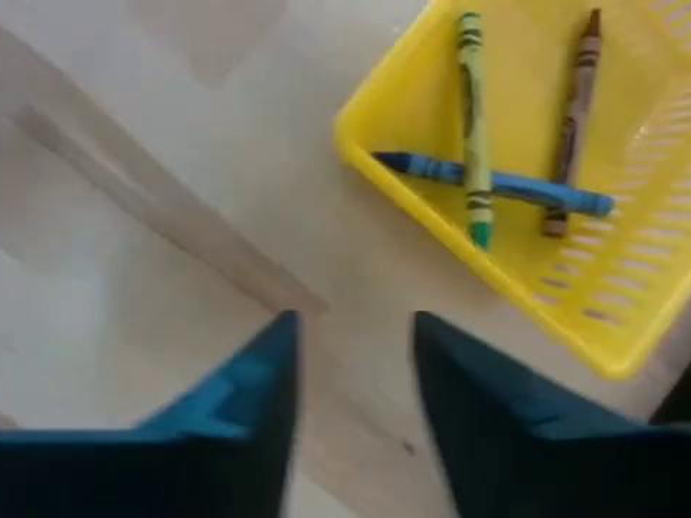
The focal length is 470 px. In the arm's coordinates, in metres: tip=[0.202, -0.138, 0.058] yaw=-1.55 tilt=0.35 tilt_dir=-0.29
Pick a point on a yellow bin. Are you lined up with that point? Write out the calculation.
Yellow bin: pixel (671, 130)
Going straight down, the gripper lands at: (330, 302)
Offset right in the image ≈ 0.132 m
Offset up in the image ≈ 0.067 m
Image right, in the arm's axes = (cos(yaw), sin(yaw)) = (cos(-1.55), sin(-1.55)) = (0.021, -1.000)
Image up, in the arm's axes = (-sin(yaw), cos(yaw)) = (1.000, 0.021)
Move = offset right × image right + offset up × image up = 0.132 × (0.021, -1.000) + 0.067 × (1.000, 0.021) = (0.070, -0.131) m
New position = tip + move = (0.202, -0.138) + (0.070, -0.131) = (0.272, -0.269) m
Length of the move = √(0.070² + (-0.131)²) = 0.149 m
Lined up (within 0.02 m)? 0.149 ≥ 0.02, so no
